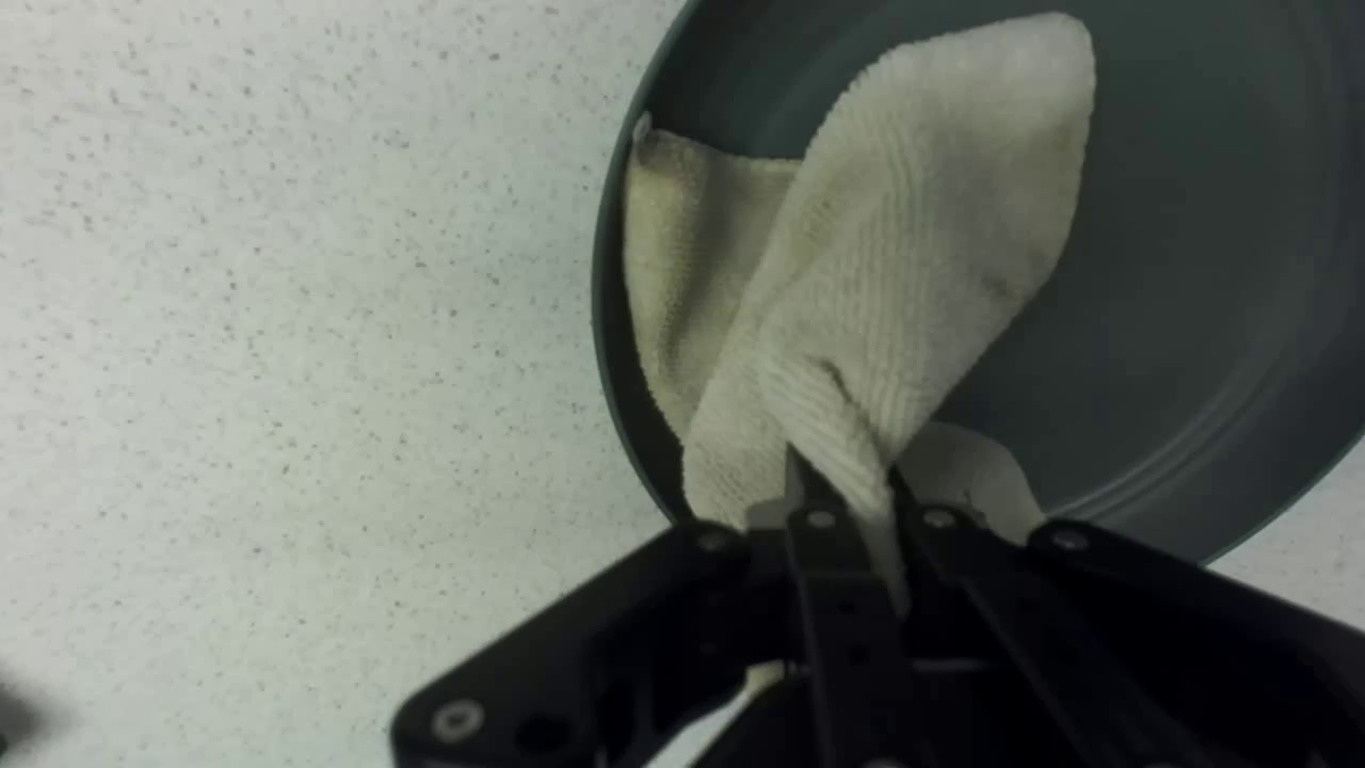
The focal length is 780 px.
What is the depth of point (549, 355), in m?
0.25
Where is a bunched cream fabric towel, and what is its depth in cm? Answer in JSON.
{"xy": [908, 244], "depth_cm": 15.4}
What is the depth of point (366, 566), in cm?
28.3
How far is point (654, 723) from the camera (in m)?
0.11
